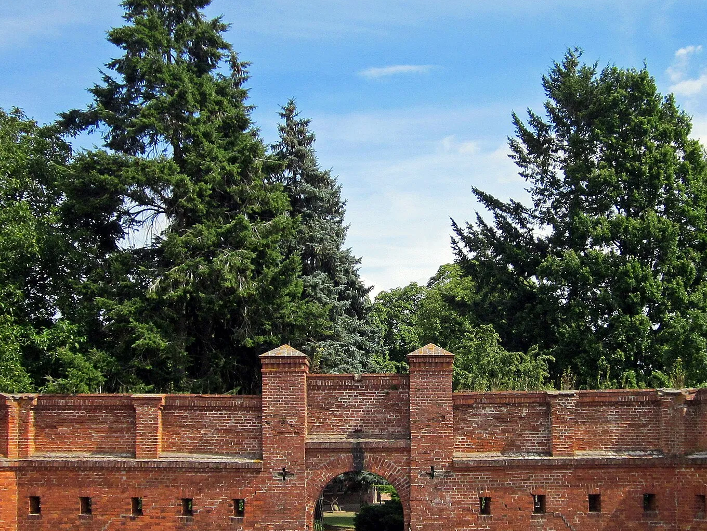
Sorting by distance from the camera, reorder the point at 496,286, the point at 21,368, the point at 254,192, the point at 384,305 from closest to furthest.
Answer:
the point at 21,368, the point at 254,192, the point at 496,286, the point at 384,305

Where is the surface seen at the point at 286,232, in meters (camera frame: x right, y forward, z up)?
(-2.22, 30.15, 1.08)

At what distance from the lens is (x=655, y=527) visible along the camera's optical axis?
19.0m

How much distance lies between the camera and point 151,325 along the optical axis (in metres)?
27.5

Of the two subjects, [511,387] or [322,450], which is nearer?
[322,450]

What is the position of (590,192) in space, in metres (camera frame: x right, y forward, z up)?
(8.37, 32.50, 2.57)

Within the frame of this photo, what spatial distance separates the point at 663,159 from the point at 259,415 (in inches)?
719

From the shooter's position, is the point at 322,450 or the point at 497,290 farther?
the point at 497,290

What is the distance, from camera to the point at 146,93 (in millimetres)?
30153

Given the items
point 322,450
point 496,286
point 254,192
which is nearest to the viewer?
point 322,450

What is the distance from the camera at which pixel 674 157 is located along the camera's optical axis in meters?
31.2

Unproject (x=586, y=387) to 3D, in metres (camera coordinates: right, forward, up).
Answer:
(7.83, 30.81, -4.08)

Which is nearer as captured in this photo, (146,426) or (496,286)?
(146,426)

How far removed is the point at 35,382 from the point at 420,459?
13889 millimetres

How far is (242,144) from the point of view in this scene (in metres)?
30.0

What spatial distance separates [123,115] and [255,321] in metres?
8.27

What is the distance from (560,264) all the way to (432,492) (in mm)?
14434

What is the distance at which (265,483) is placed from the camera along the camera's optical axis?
19.1 meters

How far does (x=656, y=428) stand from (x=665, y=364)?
10335 millimetres

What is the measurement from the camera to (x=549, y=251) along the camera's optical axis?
34061mm

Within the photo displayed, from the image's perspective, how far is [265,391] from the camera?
64.0ft

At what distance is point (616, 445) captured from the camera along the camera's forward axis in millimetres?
19575

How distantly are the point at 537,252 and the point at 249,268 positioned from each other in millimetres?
12925
